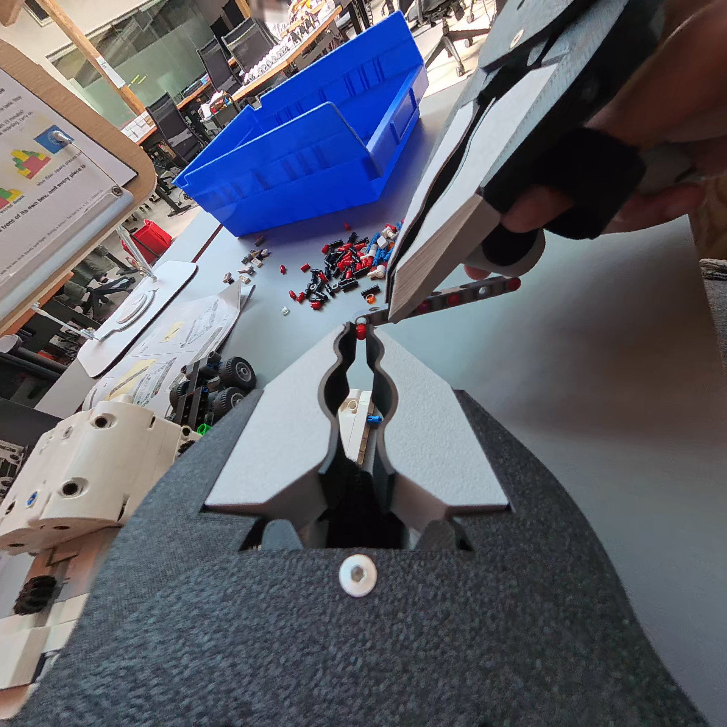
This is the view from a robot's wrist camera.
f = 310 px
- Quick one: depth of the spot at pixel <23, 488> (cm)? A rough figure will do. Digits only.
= 14
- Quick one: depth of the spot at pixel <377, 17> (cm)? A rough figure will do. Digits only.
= 424
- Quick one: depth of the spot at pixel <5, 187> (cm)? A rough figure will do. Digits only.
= 35
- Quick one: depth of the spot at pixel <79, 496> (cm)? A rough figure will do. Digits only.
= 13
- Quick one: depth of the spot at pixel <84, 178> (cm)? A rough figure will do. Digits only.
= 38
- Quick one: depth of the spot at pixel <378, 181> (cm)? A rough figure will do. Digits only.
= 34
